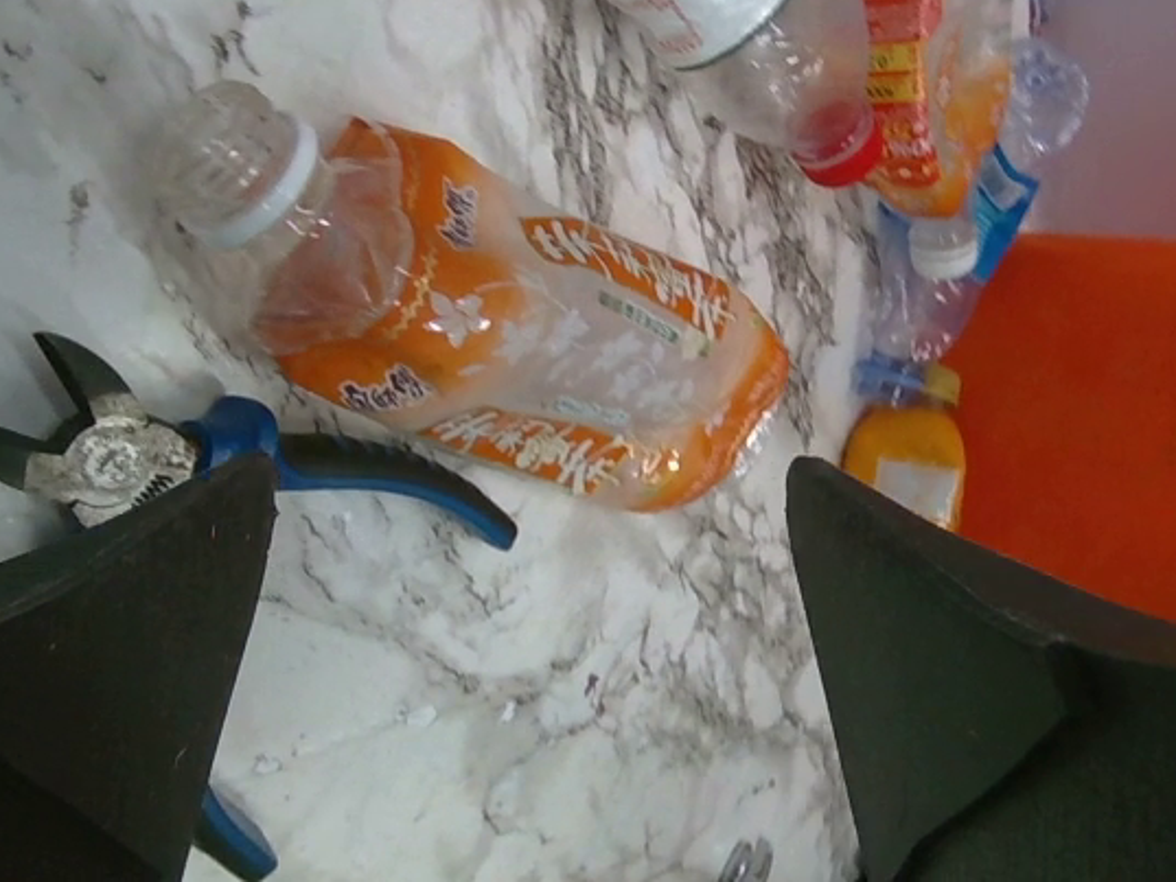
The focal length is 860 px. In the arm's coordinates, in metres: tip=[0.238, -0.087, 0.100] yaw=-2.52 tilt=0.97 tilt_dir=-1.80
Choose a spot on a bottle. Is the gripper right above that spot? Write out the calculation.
Bottle: at (425, 296)
Going straight down, the gripper lands at: (319, 393)
Error right in the image ~ 0.008 m
Error up in the image ~ 0.025 m
Image right, in the arm's axes = (cos(yaw), sin(yaw)) = (cos(-2.52), sin(-2.52)) = (-0.813, -0.582)
Image up, in the arm's axes = (-sin(yaw), cos(yaw)) = (0.582, -0.813)
Move = error right * image right + error up * image up = 0.008 * (-0.813, -0.582) + 0.025 * (0.582, -0.813) = (0.008, -0.025) m
New position = tip + move = (0.238, -0.087) + (0.008, -0.025) = (0.246, -0.112) m
Distance to move = sqrt(0.008**2 + (-0.025)**2) = 0.026 m
Lined up (within 0.02 m)? 0.026 >= 0.02, so no
